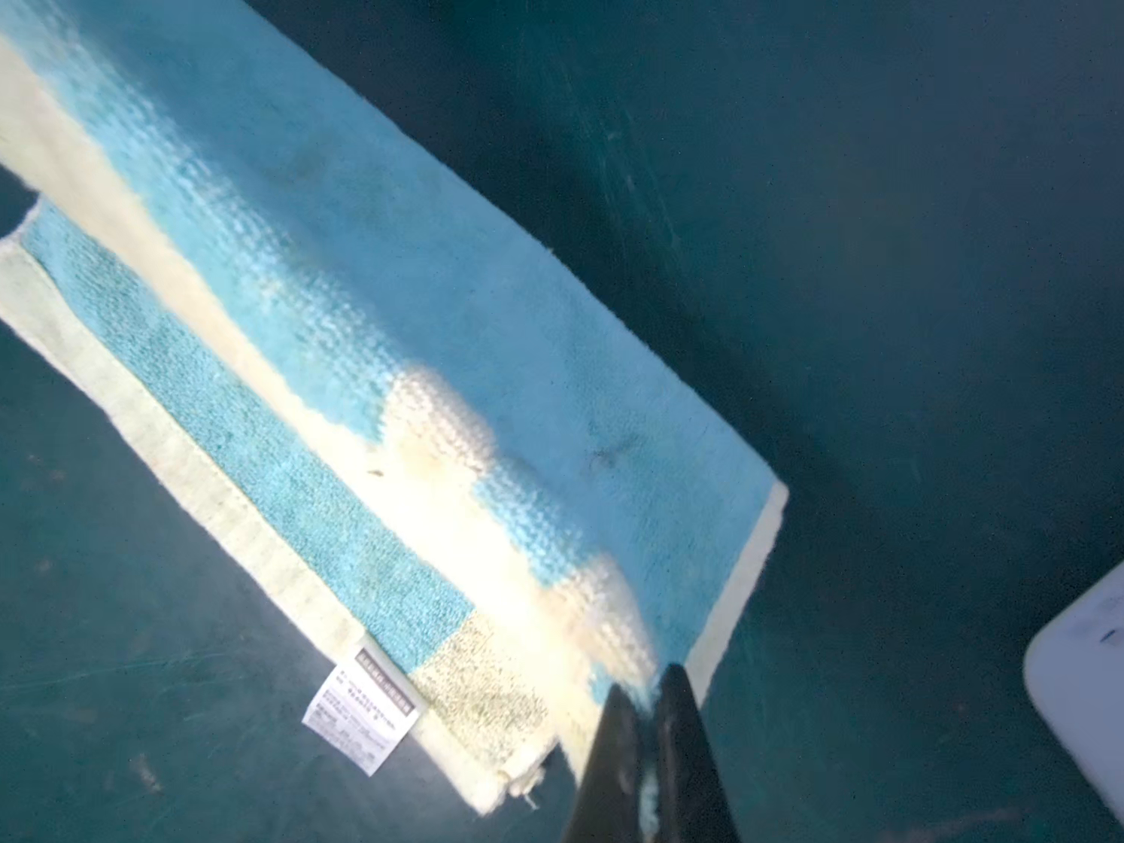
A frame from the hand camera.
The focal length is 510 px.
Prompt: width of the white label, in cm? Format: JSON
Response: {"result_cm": 3.2}

